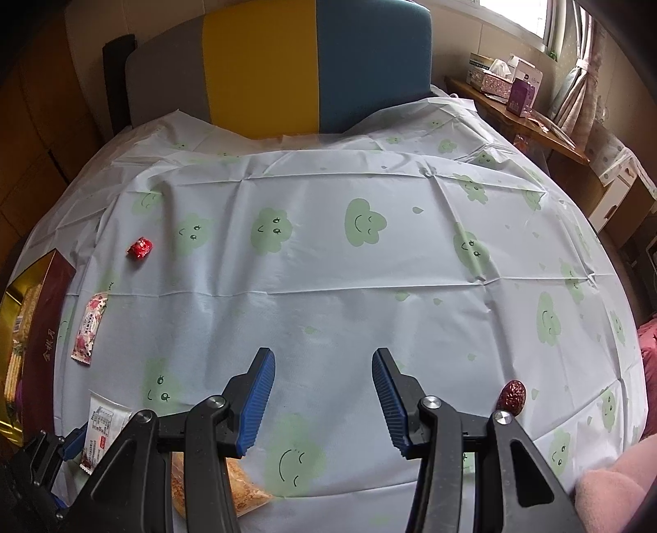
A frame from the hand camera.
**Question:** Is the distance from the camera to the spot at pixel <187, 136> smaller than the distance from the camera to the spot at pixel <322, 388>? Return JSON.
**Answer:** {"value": false}

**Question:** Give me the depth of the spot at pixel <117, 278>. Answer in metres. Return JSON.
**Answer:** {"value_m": 0.22}

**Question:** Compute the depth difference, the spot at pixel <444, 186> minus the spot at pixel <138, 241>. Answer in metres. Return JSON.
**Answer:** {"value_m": 0.06}

